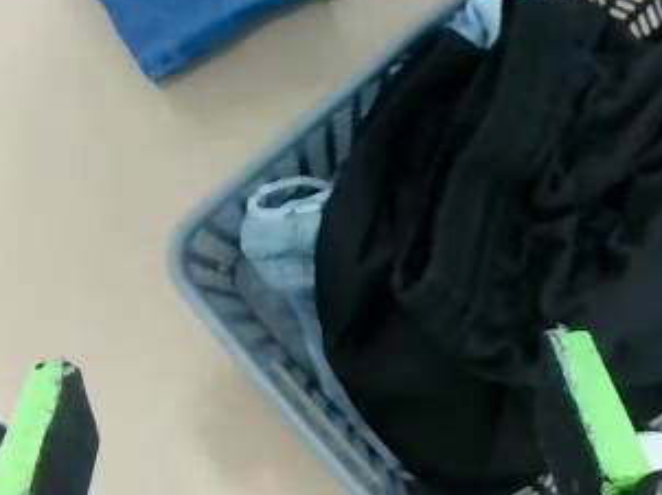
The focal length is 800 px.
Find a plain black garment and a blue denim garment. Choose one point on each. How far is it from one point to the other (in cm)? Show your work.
Plain black garment: pixel (573, 176), depth ≈ 33.8 cm
Blue denim garment: pixel (279, 226), depth ≈ 36.7 cm
Offset in the image plane ≈ 13.2 cm
Depth offset = 36.7 - 33.8 = 2.9 cm
Distance = sqrt(offset in the image plane^2 + depth offset^2) = sqrt(13.2^2 + 2.9^2) = 13.5 cm
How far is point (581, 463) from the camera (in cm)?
10.8
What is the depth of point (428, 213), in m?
0.356
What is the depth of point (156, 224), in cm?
46.1
